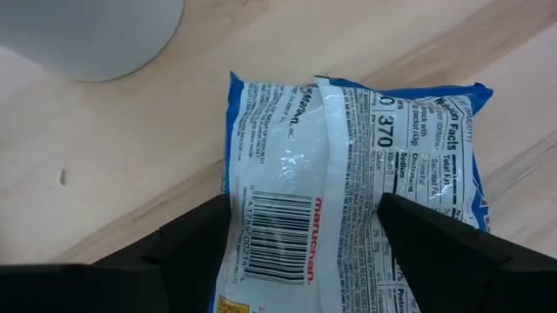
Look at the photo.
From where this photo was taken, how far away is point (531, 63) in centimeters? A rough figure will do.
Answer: 13 centimetres.
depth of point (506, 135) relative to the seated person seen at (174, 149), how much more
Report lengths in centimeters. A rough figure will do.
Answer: I don't see the seated person anywhere in the frame.
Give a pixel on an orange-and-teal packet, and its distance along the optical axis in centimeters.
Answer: This image doesn't seem to have an orange-and-teal packet in it.
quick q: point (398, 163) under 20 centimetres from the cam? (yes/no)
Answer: Yes.
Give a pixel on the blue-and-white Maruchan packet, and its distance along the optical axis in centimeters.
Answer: (348, 156), 10 centimetres
